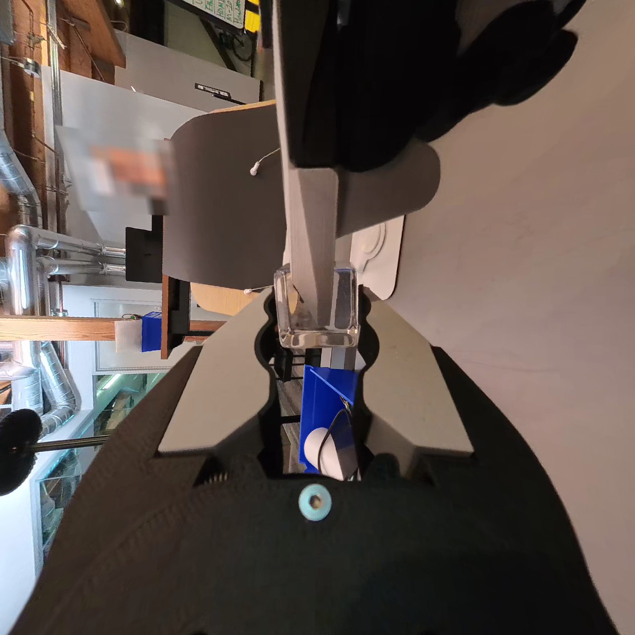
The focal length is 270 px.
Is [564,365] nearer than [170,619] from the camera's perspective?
No

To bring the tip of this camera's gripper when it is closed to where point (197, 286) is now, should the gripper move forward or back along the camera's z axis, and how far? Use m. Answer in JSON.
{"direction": "forward", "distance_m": 0.357}

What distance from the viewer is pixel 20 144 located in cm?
302.7

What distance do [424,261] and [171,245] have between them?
20.10 inches

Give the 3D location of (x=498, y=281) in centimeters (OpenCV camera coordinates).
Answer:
(19.2, -3.8, 28.1)

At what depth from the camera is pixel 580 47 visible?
222mm

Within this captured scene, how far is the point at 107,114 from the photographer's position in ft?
11.771

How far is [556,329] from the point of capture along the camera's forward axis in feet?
0.763

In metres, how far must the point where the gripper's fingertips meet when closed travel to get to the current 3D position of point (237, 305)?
0.353

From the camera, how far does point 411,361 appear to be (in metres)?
0.086

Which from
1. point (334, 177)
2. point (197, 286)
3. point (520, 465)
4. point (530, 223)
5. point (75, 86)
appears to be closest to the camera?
point (520, 465)

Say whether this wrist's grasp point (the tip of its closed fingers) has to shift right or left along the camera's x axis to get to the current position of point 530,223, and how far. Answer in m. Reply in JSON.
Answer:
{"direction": "right", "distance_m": 0.203}

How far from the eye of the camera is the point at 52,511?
3.201m

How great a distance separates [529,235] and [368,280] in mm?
276

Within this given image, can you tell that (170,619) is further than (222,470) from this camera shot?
No

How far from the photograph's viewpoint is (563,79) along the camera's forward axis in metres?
0.233

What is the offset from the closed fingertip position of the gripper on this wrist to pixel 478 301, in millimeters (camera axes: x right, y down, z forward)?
(182, -3, 151)

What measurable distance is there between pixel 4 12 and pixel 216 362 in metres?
4.120

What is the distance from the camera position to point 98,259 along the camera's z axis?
372.0cm

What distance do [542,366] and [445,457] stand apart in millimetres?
252

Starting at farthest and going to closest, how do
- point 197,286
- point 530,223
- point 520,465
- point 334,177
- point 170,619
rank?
1. point 197,286
2. point 530,223
3. point 334,177
4. point 520,465
5. point 170,619

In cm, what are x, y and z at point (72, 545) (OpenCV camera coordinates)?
(-4.3, 4.0, 4.7)

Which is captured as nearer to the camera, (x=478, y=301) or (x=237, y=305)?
(x=478, y=301)

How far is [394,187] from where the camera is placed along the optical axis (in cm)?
9.8

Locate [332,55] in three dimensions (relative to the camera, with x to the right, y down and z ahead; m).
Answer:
(0.004, -0.067, 0.068)

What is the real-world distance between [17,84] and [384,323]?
5.005 metres
